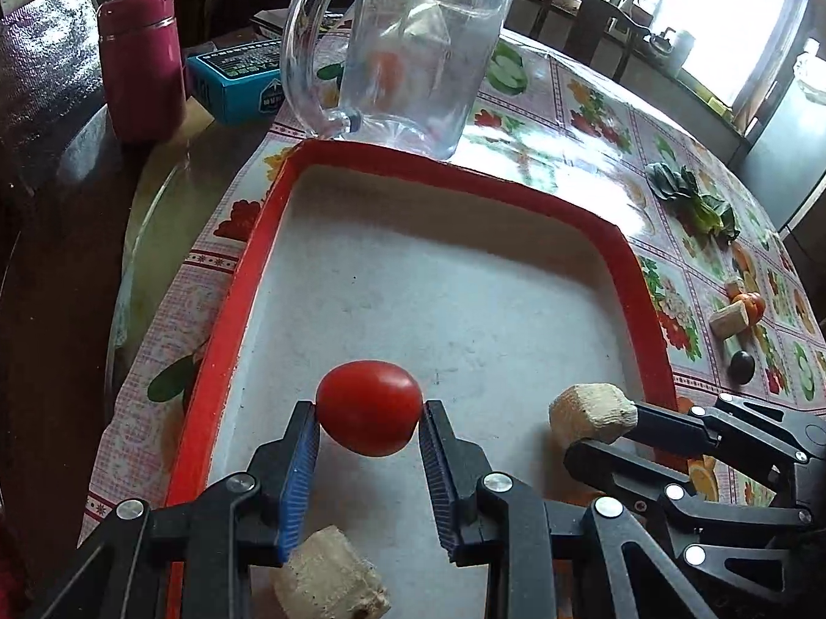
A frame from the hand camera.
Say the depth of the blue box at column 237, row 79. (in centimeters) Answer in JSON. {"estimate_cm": 20.8}
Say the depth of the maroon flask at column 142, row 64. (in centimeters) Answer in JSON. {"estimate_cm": 20.1}
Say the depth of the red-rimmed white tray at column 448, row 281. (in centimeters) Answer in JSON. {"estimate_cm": 18.3}
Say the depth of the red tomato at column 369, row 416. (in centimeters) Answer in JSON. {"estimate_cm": 10.7}
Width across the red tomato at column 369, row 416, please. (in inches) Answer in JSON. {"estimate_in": 1.3}
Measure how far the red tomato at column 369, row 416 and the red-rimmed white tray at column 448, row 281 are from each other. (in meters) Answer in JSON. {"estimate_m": 0.097}
